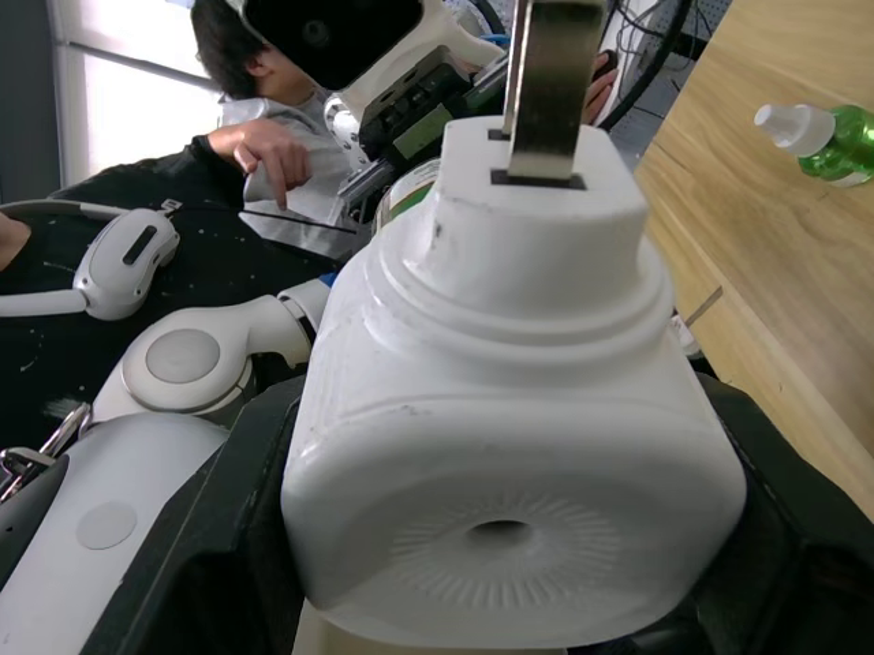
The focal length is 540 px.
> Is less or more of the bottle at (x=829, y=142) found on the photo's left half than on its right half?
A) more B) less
B
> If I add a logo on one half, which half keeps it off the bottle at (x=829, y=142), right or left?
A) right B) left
B
